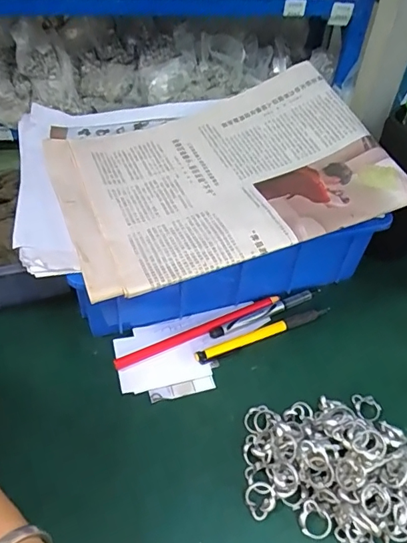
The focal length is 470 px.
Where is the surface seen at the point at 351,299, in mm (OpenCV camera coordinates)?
(146, 27, 457)

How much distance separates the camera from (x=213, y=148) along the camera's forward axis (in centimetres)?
43.5

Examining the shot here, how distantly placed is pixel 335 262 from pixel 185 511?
0.842ft

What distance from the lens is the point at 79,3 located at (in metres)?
2.301

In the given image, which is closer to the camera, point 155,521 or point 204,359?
point 155,521

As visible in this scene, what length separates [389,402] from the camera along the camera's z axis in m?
0.395

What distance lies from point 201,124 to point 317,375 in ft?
0.854

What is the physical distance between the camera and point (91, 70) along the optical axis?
79.78 inches

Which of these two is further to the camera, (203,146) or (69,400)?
(203,146)

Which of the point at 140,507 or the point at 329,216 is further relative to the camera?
the point at 329,216

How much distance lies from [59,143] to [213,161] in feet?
0.500

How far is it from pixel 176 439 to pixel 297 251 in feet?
0.616

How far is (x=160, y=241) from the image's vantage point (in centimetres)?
36.3

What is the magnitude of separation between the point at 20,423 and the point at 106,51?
1.850 m

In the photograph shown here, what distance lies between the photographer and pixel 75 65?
83.28 inches

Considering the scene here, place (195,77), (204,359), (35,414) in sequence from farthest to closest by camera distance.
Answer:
(195,77)
(204,359)
(35,414)

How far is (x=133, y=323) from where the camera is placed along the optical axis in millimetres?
422

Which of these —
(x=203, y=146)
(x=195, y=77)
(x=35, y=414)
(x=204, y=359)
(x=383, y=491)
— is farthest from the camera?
(x=195, y=77)

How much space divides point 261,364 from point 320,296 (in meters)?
0.099

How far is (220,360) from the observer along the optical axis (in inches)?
15.87

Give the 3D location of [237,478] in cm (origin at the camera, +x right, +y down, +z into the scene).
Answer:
(2.4, 14.9, 33.5)

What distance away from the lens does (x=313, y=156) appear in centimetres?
41.7

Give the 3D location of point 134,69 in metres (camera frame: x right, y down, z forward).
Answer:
(-0.276, -0.809, 1.868)
